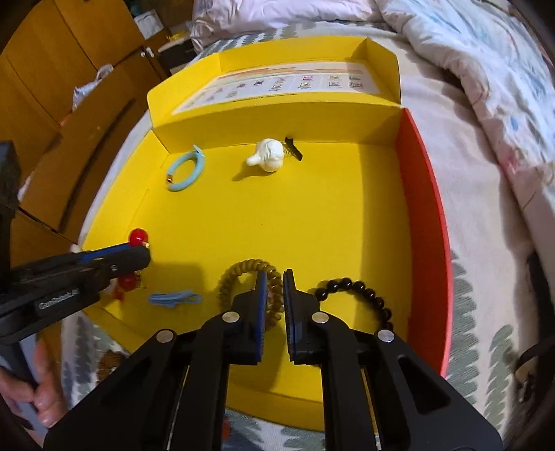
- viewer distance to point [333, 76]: 23.0cm
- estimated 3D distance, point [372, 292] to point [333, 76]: 26.3cm
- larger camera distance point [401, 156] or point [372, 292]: point [401, 156]
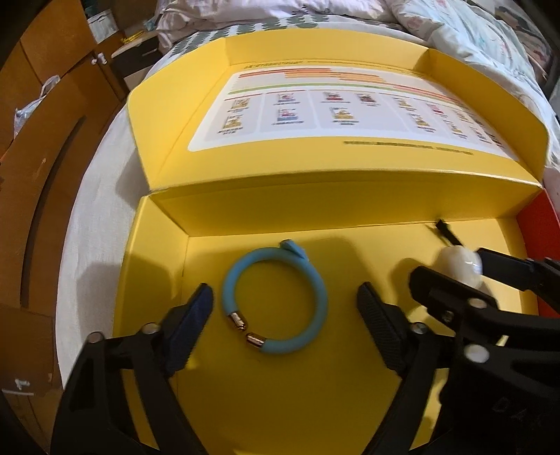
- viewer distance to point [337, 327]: 11.0cm
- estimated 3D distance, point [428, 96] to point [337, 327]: 22.8cm
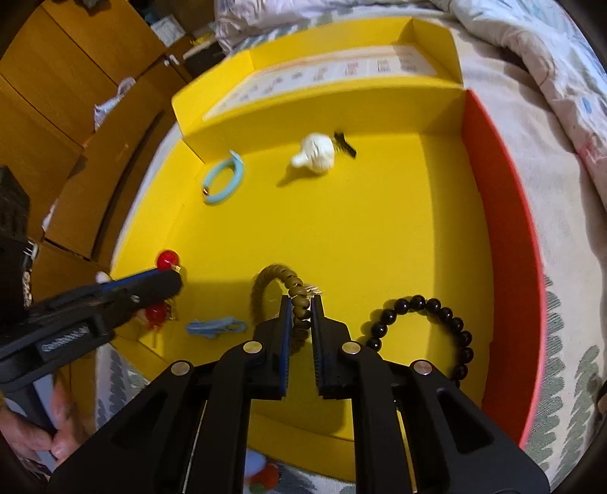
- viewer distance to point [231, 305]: 17.4cm
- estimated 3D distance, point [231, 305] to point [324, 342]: 11.1cm
